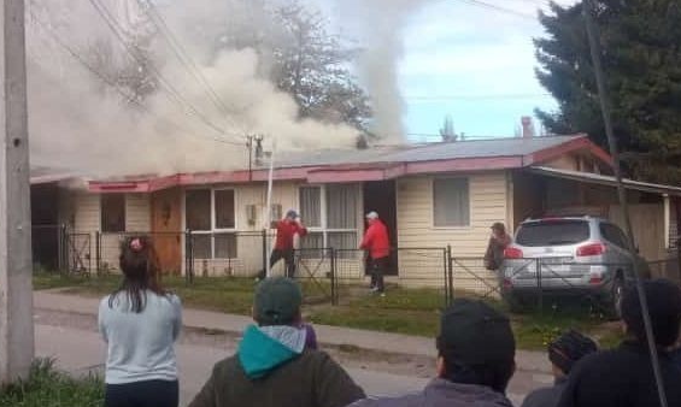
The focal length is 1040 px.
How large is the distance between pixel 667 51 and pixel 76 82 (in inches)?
732

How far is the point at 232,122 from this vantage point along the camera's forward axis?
33.7 metres

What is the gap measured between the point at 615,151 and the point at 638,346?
5.39 ft

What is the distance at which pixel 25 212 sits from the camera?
8.94 metres

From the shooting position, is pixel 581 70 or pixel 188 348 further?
pixel 581 70

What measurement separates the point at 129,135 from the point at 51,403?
1927cm

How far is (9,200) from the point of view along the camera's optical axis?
8.85 m

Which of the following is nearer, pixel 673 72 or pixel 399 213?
pixel 399 213

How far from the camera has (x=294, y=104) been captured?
36686 millimetres

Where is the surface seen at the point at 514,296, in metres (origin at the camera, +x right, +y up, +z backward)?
(2.64, -1.42, -15.85)

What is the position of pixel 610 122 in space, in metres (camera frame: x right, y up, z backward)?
(0.50, 0.15, -1.94)

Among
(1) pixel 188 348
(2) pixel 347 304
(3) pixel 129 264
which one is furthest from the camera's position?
(2) pixel 347 304

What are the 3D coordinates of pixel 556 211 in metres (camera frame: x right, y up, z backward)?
(4.02, -0.15, -19.39)

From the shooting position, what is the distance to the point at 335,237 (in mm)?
21159

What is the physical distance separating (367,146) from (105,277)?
1116cm

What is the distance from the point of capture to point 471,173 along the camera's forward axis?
19673 millimetres

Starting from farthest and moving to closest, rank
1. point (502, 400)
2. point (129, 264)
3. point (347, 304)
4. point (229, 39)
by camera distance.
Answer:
point (229, 39), point (347, 304), point (129, 264), point (502, 400)

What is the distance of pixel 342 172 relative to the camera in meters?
19.8

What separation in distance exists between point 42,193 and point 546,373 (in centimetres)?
1649

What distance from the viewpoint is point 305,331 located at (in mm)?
3768

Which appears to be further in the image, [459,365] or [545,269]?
[545,269]

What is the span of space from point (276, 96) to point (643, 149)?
1307cm

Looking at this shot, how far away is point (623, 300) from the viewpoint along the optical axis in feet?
11.5
